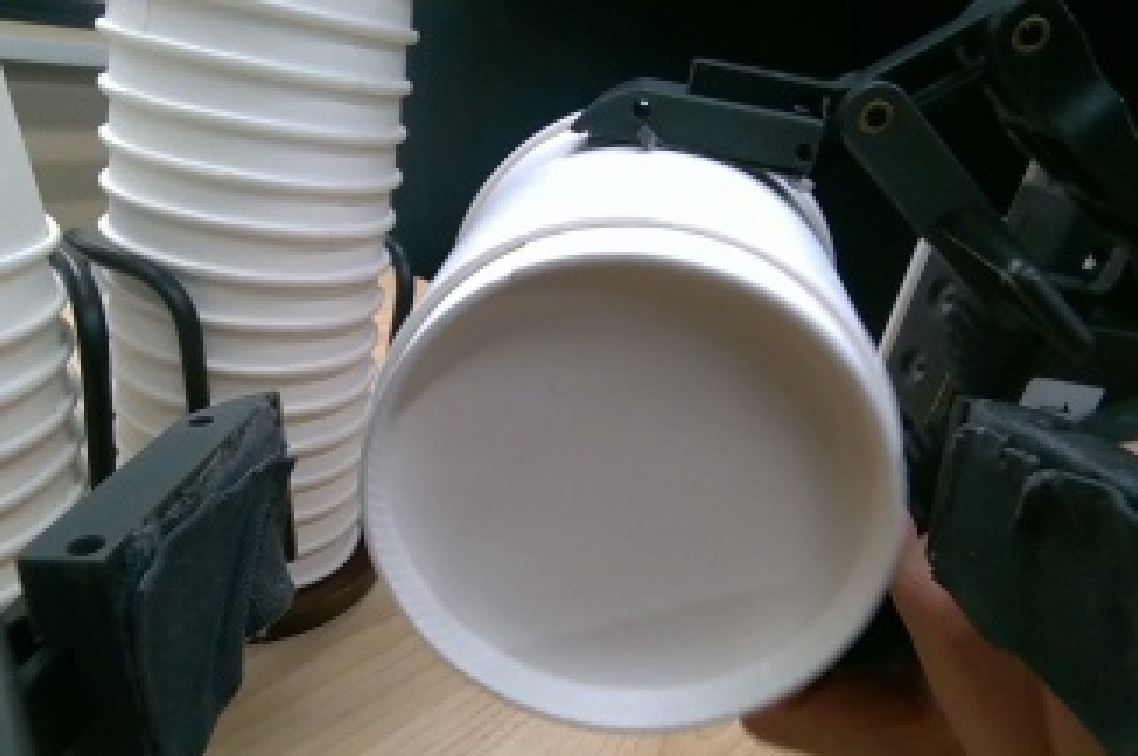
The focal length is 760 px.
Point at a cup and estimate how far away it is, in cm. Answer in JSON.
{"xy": [632, 463], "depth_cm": 7.9}
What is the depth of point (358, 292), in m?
0.240
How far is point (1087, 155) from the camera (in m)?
0.109
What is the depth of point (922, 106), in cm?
11.8
